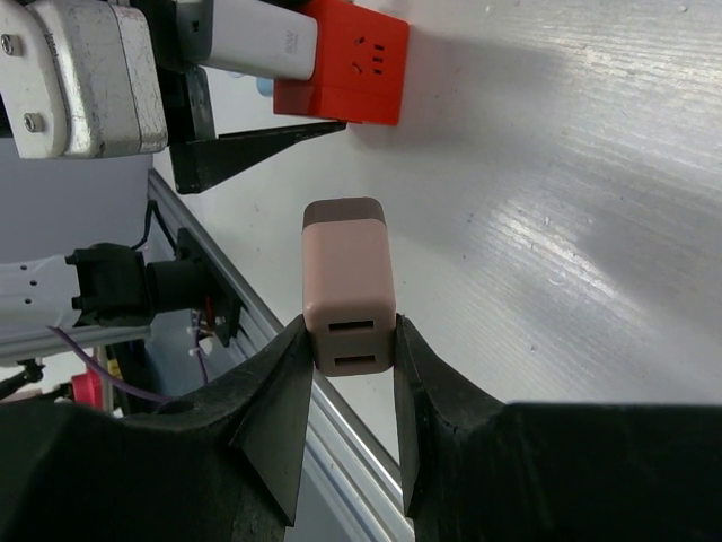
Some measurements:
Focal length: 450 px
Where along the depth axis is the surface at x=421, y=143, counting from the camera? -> roughly 26.0 cm
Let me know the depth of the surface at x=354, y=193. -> roughly 31.4 cm
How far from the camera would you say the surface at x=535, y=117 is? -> roughly 20.3 cm
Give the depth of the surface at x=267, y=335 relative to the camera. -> roughly 44.8 cm
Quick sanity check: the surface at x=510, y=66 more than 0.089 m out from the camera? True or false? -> true
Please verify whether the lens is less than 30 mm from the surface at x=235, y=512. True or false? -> false
